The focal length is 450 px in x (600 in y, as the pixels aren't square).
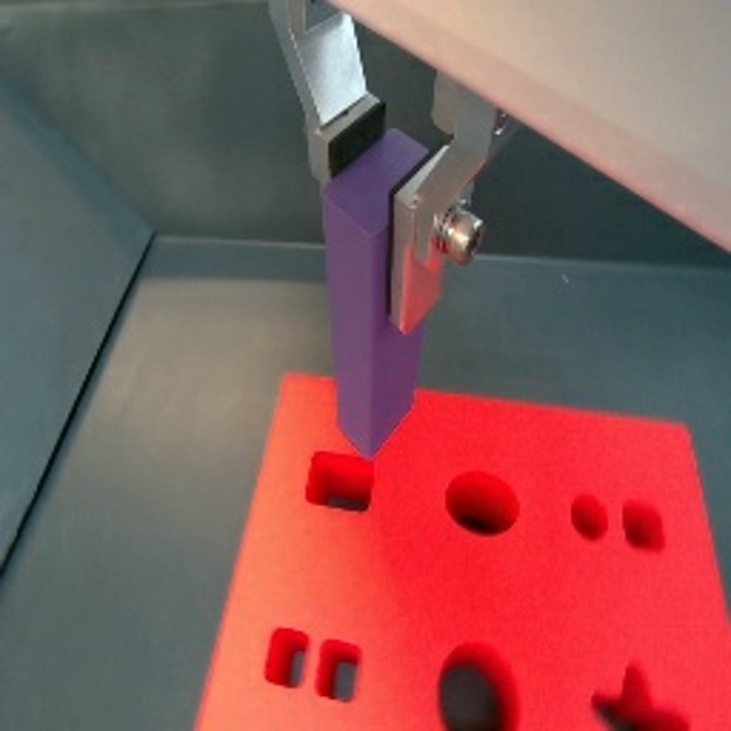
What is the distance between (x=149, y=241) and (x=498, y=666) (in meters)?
0.384

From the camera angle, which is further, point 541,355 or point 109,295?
point 109,295

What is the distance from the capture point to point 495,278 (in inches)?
14.14

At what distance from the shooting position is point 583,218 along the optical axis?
34.1 centimetres

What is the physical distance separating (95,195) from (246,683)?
1.117 feet

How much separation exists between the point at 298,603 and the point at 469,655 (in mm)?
86

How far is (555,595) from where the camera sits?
20.7cm

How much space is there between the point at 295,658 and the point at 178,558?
0.094m

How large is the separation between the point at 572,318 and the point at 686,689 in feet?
0.652

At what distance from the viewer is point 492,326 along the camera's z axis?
0.339m

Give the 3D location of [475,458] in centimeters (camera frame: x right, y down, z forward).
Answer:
(6.4, 3.8, 24.0)

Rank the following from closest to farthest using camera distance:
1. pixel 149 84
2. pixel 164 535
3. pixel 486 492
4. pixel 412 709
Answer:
pixel 412 709
pixel 486 492
pixel 164 535
pixel 149 84

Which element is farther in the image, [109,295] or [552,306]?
[109,295]

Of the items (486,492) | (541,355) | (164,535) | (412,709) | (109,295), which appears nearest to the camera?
(412,709)

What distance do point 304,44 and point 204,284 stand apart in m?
0.296

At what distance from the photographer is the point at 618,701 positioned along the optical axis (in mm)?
204

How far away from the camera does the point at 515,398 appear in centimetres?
31.0

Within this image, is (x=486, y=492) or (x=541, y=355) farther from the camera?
(x=541, y=355)

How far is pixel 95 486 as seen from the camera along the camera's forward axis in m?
0.309

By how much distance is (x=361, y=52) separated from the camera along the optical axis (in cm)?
31.4

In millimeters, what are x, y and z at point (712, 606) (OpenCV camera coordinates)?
(160, 82, 199)

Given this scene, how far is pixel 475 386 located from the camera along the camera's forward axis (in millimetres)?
317

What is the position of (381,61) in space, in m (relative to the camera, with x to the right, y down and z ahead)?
(0.017, -0.161, 0.313)
